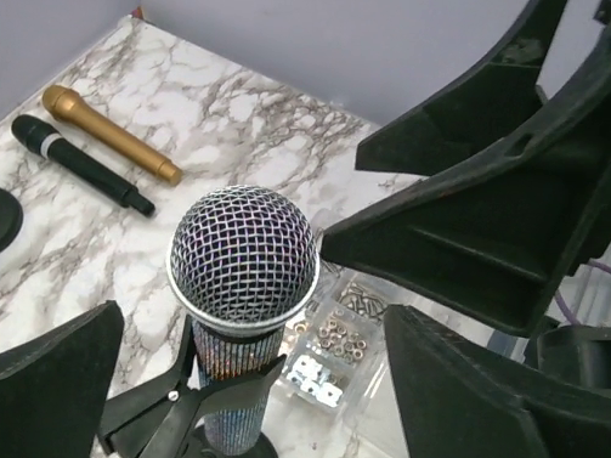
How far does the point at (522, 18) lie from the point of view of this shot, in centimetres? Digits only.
22.4
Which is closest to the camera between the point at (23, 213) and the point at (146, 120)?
point at (23, 213)
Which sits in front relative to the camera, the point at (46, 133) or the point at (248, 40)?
point at (46, 133)
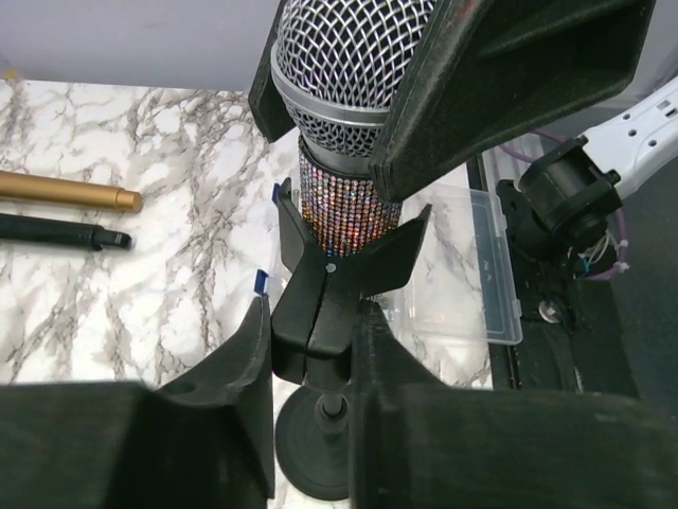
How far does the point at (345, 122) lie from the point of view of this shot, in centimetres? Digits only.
10.8
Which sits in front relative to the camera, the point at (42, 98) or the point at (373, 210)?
point at (373, 210)
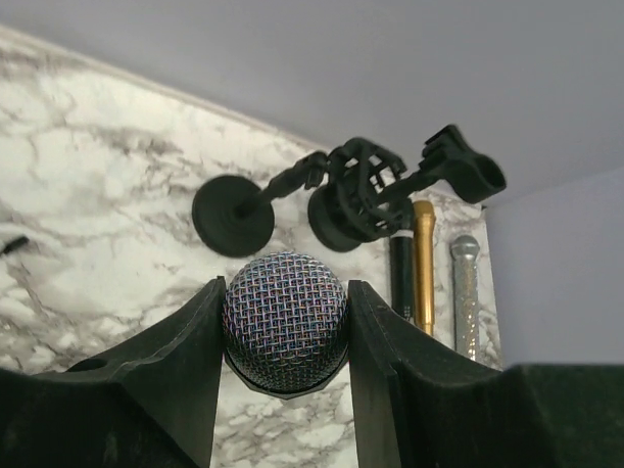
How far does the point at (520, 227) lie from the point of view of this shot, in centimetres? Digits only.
85.1
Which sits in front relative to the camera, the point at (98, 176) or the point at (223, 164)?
point at (98, 176)
